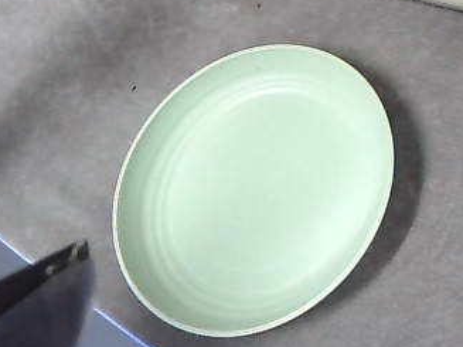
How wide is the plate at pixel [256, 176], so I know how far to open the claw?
19.7 centimetres wide.
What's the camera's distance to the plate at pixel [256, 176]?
Roughly 43.3 centimetres from the viewpoint.
